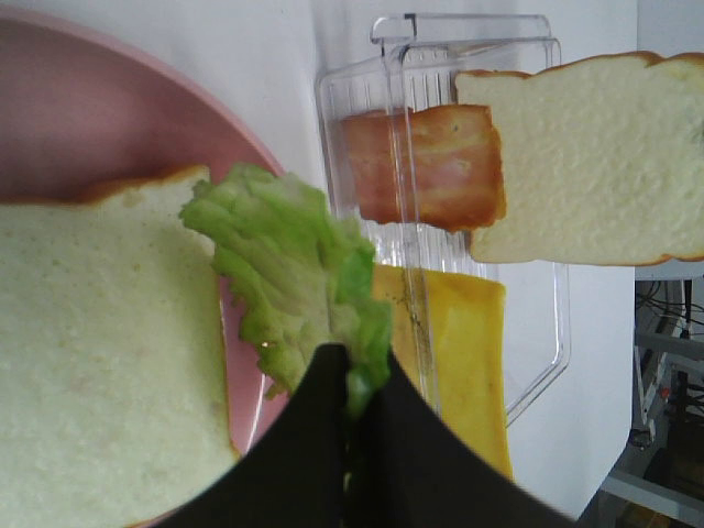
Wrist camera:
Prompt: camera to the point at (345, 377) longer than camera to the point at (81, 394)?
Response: No.

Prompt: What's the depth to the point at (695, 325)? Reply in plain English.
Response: The camera depth at the point at (695, 325) is 2817 mm.

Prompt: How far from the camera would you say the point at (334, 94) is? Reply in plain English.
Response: The picture puts the point at (334, 94) at a depth of 229 mm.

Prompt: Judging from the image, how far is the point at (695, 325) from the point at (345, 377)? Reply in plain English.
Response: The estimated distance from the point at (345, 377) to the point at (695, 325) is 3273 mm.

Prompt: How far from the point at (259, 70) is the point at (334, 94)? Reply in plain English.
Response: Measured point to point, the point at (334, 94) and the point at (259, 70) are 35 mm apart.

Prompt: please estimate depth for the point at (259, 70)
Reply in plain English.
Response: The z-distance from the camera to the point at (259, 70) is 210 mm.

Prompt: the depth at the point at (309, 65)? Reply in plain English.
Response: The depth of the point at (309, 65) is 227 mm.

